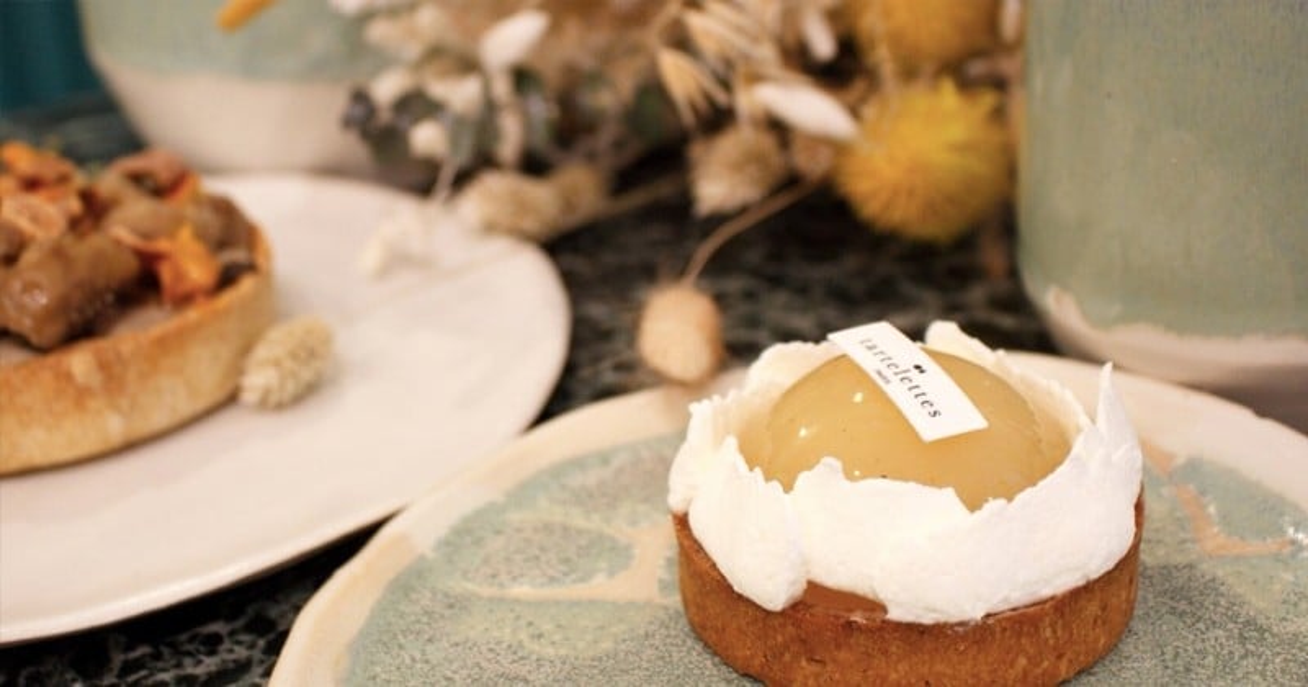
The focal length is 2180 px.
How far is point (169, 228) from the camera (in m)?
0.463
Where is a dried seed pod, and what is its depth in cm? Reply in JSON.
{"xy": [512, 205], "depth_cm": 53.3}
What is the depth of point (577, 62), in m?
0.536
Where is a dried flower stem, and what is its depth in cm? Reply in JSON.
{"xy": [744, 224], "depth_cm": 51.3}
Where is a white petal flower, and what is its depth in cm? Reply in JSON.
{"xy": [806, 110], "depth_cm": 47.4}
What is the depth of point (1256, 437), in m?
0.388
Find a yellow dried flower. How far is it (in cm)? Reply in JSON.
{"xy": [927, 162], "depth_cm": 48.5}
